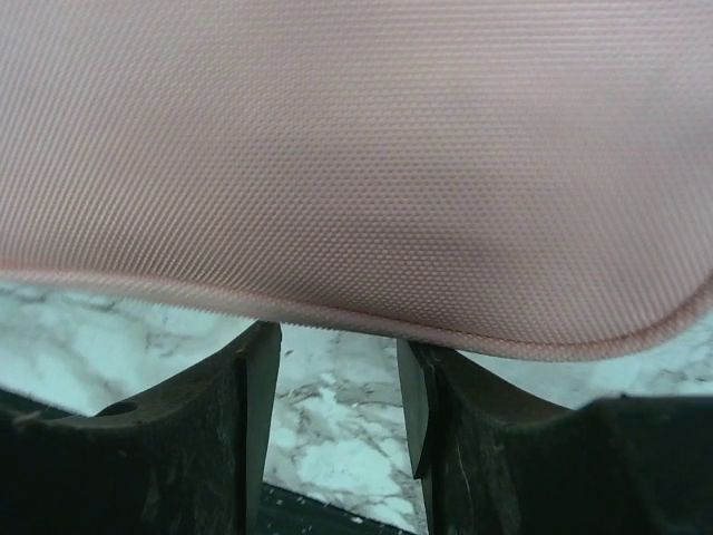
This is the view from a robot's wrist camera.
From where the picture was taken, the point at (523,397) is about 3.1 inches away.
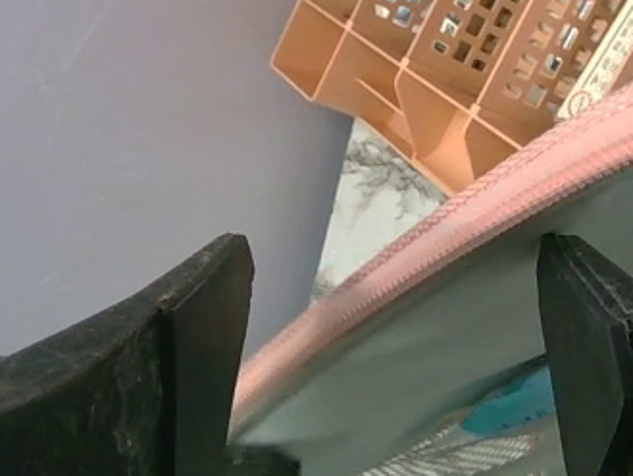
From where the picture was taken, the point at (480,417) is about 8.3 inches away.
